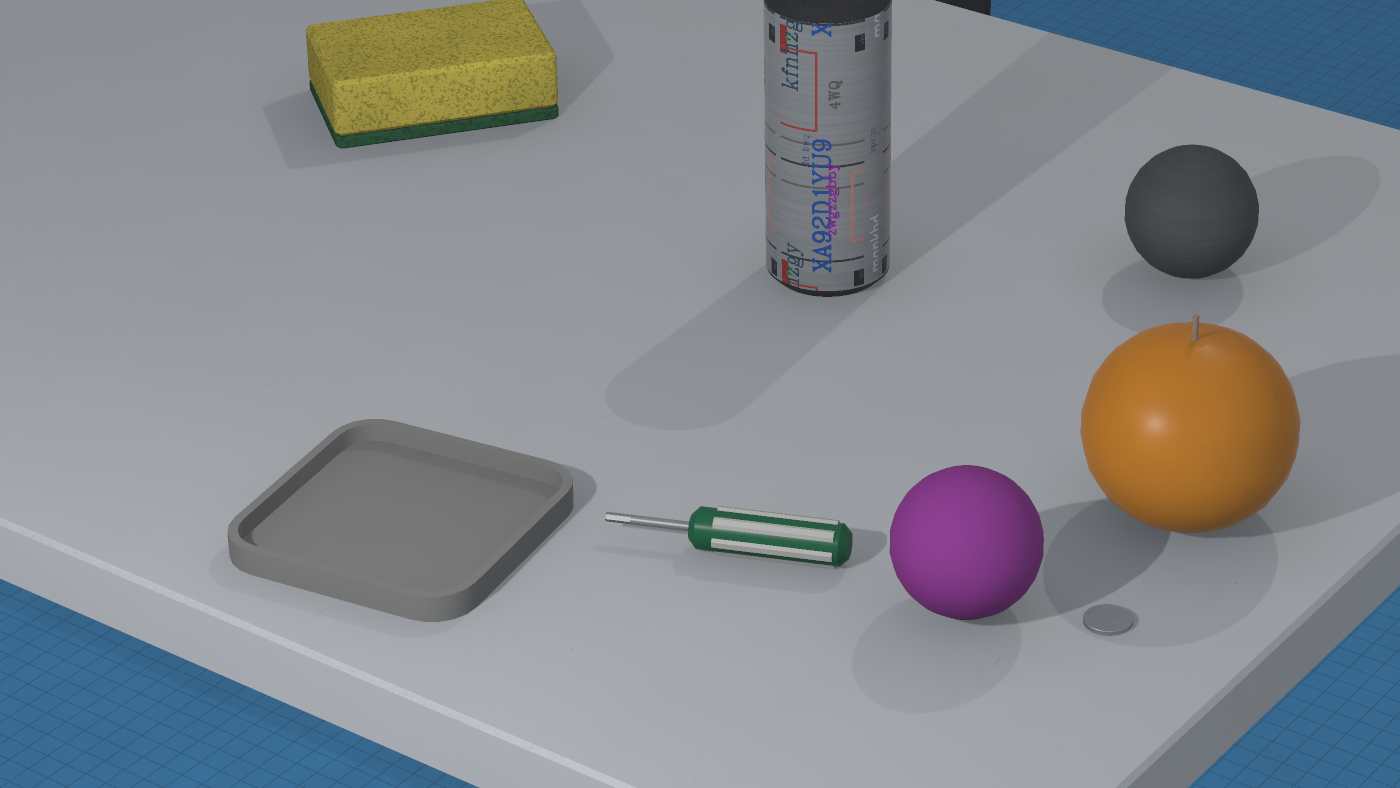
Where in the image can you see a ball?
[1191,211]

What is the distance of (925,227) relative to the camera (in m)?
1.705

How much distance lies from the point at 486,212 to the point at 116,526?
289 mm

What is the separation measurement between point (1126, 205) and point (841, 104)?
13.7 centimetres

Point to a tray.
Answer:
[401, 519]

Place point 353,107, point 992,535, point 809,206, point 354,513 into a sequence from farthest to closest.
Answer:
point 353,107
point 809,206
point 354,513
point 992,535

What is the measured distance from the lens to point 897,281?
166.3 cm

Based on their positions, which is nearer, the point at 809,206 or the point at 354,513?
the point at 354,513

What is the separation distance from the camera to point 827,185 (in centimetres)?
162.1

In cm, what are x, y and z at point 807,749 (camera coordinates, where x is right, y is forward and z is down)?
(3.8, 136.7, 12.5)

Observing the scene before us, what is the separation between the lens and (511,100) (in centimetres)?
179.3

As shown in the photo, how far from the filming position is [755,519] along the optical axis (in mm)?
1467

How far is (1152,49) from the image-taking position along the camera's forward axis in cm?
329.0

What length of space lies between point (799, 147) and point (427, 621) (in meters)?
0.292

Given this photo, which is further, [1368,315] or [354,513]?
[1368,315]

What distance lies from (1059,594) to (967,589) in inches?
2.28

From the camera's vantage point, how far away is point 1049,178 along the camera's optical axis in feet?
5.721

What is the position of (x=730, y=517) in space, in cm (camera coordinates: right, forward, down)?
(1.2, 146.9, 4.7)

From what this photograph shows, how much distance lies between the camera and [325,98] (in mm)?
1791
